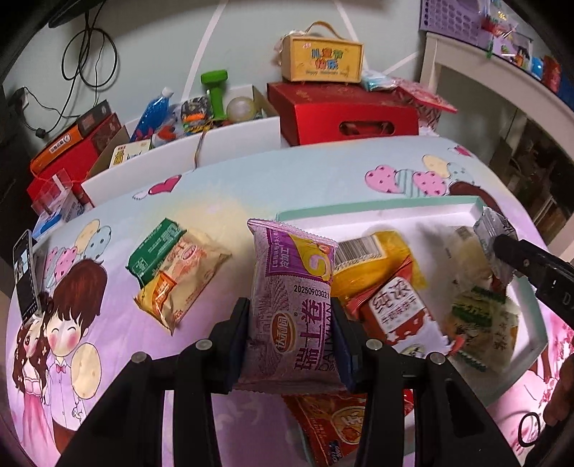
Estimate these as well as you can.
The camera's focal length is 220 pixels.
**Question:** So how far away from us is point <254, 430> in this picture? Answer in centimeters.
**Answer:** 12.5 centimeters.

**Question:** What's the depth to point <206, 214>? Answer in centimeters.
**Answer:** 25.3 centimeters.

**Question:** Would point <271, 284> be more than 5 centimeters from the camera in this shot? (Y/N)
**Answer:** Y.

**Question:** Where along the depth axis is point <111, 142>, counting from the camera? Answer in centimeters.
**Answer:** 39.3 centimeters.

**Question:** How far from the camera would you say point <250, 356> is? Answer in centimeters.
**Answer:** 8.8 centimeters.

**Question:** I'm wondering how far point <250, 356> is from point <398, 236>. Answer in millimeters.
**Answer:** 149 millimeters.

